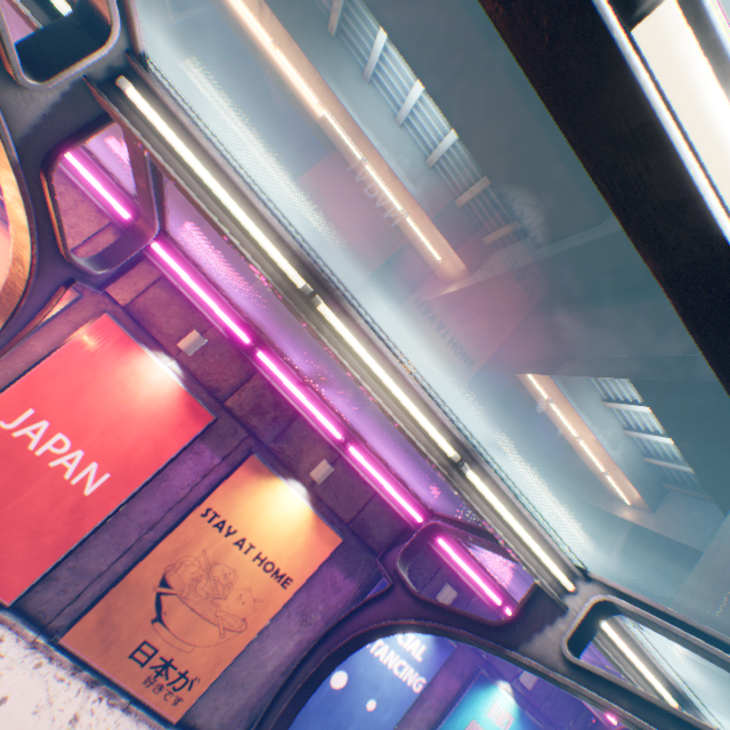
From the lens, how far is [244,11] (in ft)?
41.7

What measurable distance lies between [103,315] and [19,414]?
204 cm

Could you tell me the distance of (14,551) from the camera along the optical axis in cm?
599

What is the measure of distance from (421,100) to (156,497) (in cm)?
1355

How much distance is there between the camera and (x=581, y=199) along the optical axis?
28.4 feet

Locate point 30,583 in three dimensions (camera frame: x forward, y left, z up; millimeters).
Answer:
(6055, 5553, -3623)

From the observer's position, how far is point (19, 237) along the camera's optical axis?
3.88 metres

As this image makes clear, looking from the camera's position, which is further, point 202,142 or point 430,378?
point 430,378

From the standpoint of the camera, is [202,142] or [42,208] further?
[42,208]

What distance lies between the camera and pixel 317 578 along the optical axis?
7.58m

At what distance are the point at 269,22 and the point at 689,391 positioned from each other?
17.5m

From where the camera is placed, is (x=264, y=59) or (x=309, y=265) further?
(x=264, y=59)

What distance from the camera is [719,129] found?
838mm

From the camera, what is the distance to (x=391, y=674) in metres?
7.92

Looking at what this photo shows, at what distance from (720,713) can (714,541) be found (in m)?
4.50

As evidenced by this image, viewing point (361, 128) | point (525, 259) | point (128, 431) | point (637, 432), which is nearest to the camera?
point (128, 431)

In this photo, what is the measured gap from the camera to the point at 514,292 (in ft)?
37.7

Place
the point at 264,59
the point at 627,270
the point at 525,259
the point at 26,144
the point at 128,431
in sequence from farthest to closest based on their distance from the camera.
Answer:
the point at 264,59
the point at 525,259
the point at 627,270
the point at 128,431
the point at 26,144

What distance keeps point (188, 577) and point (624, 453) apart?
691 inches

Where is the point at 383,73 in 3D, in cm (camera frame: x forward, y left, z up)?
(1230, -63, 982)

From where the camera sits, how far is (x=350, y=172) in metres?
18.0

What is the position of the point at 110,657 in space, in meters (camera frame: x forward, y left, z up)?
(6.39, 4.46, -5.12)

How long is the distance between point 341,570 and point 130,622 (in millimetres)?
3875
